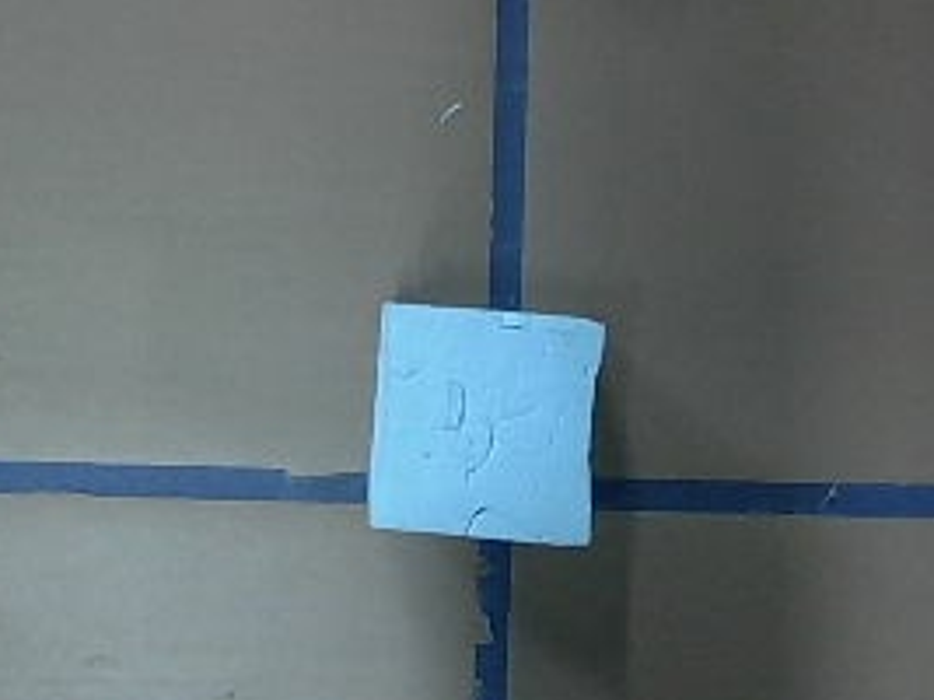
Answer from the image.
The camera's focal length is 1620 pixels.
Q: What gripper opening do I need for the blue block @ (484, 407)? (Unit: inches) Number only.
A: 2.2
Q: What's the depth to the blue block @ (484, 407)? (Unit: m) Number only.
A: 0.428
